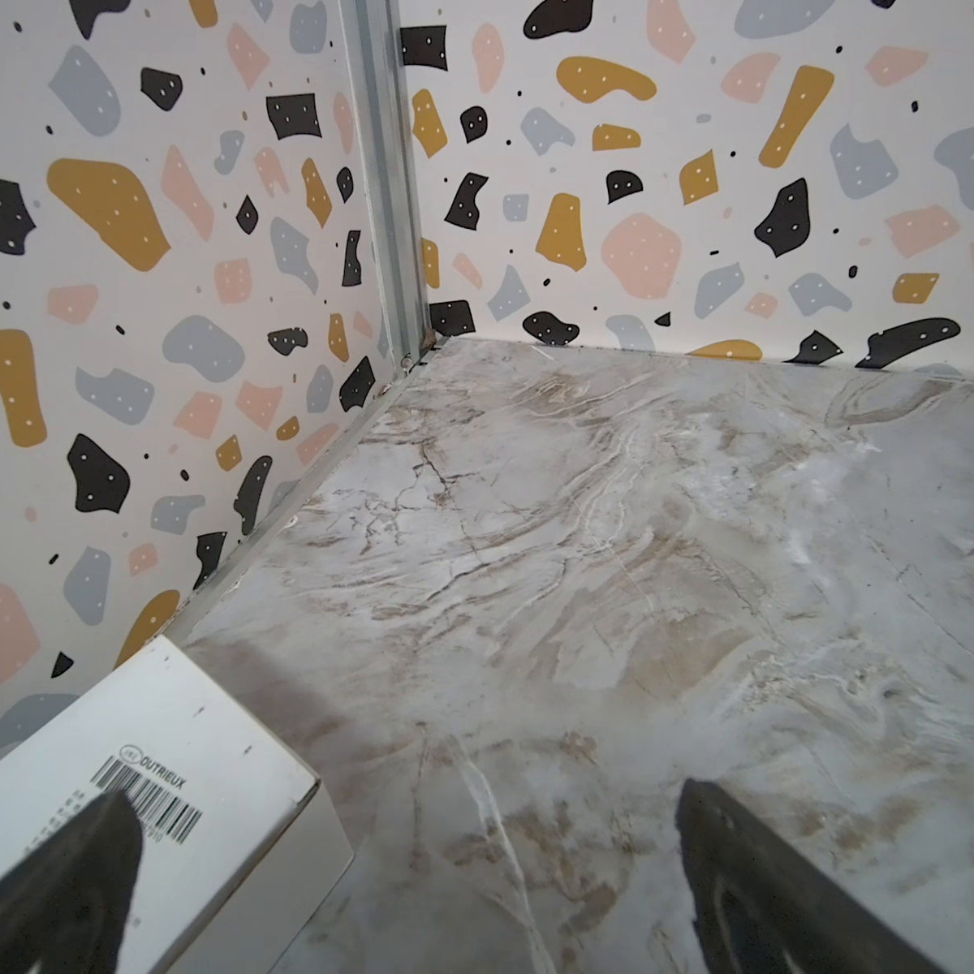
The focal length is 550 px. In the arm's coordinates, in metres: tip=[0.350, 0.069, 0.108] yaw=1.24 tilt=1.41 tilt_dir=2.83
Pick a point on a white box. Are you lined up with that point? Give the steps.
White box: pixel (146, 760)
Going straight down, the gripper lands: below the image
Gap right in the image ≈ -0.085 m
Gap up in the image ≈ 0.044 m
Image right, in the arm's axes = (cos(yaw), sin(yaw)) = (cos(1.24), sin(1.24)) = (0.325, 0.946)
Image up, in the arm's axes = (-sin(yaw), cos(yaw)) = (-0.946, 0.325)
Move = gap right × image right + gap up × image up = -0.085 × (0.325, 0.946) + 0.044 × (-0.946, 0.325) = (-0.069, -0.066) m
Goal = tip + move = (0.350, 0.069) + (-0.069, -0.066) = (0.281, 0.003) m
Distance to move = √((-0.069)² + (-0.066)²) = 0.095 m
Lined up (within 0.02 m)? 0.095 ≥ 0.02, so no
